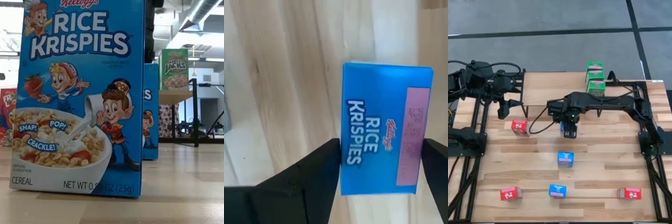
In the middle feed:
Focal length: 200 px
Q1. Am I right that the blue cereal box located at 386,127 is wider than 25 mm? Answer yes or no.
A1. Yes.

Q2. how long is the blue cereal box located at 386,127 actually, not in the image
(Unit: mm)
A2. 69 mm.

